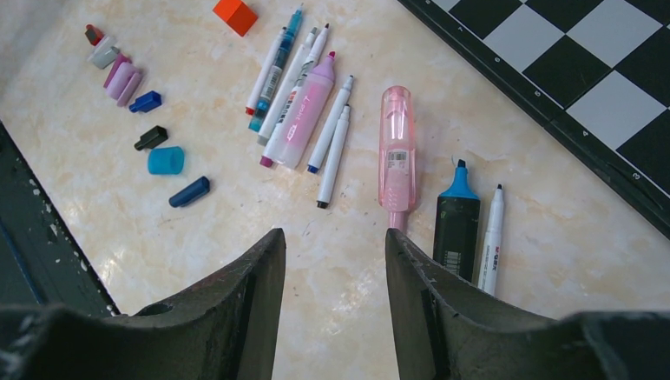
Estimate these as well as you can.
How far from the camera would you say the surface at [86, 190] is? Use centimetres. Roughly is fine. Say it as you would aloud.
forty centimetres
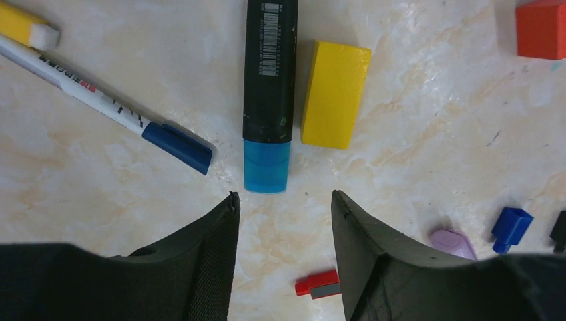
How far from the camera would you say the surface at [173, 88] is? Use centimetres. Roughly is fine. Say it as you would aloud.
sixteen centimetres
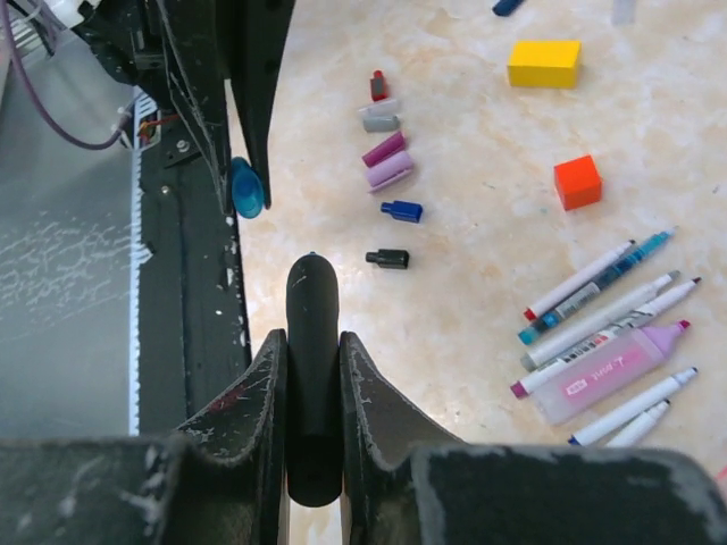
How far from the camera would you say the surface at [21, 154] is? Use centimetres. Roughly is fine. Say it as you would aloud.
sixty-seven centimetres
